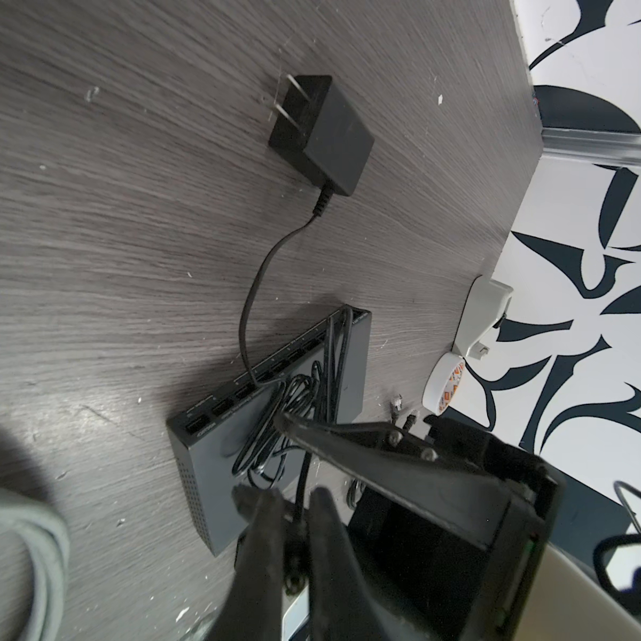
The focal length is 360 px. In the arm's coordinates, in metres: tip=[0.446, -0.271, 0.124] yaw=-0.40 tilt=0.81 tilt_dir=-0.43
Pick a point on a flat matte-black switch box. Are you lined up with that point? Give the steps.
Flat matte-black switch box: at (203, 471)
Spot straight below the gripper: (114, 349)
Offset right in the picture ≈ 0.021 m
Offset up in the picture ≈ -0.074 m
Picture right, in the arm's axes = (cos(yaw), sin(yaw)) = (cos(-0.40), sin(-0.40)) = (0.921, -0.389)
Picture up, in the arm's axes = (-sin(yaw), cos(yaw)) = (0.389, 0.921)
Move = offset right × picture right + offset up × picture up = 0.021 × (0.921, -0.389) + (-0.074) × (0.389, 0.921) = (-0.009, -0.076) m
Target = tip + move = (0.446, -0.271) + (-0.009, -0.076) = (0.437, -0.347) m
Length of the move = √((-0.009)² + (-0.076)²) = 0.077 m
Lined up (within 0.02 m)? 0.077 ≥ 0.02, so no
